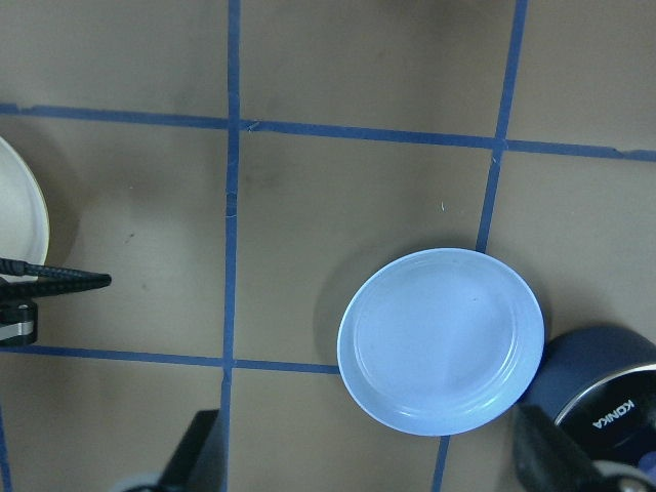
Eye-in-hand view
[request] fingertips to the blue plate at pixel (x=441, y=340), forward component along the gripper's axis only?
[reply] 313 mm
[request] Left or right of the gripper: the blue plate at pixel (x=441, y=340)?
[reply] Right
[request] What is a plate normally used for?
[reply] Serving or holding food.
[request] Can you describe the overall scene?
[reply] The view looks down on a beige surface crossed by blue lines that form a grid. A pale oval dish sits on it, with part of another pale round item at the left edge and a dark rounded object marked KONKA at the lower right. Dark gripper parts show along the bottom, and a black and metallic piece sticks in from the left.
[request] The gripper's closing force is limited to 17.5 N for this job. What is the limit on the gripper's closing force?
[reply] The closing force is limited to 17.5 N.
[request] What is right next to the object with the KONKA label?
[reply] A pale oval dish is right next to it.
